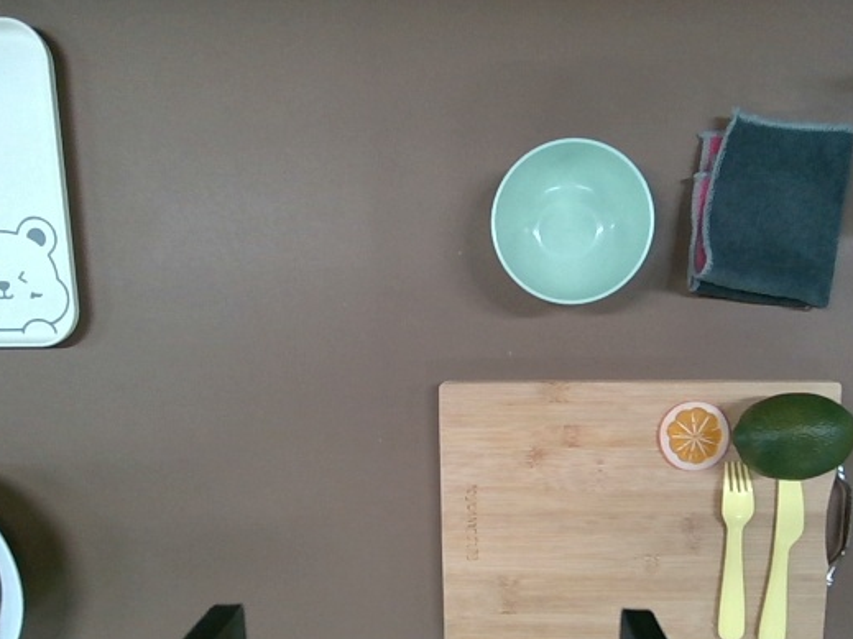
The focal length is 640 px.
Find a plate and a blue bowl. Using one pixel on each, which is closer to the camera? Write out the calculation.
Plate: at (0, 628), depth ~ 58.2 cm
Blue bowl: at (572, 211), depth ~ 50.9 cm
Comparison: 50.9 < 58.2
Answer: blue bowl
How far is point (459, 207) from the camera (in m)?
0.53
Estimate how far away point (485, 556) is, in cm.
55.4
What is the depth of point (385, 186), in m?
0.53
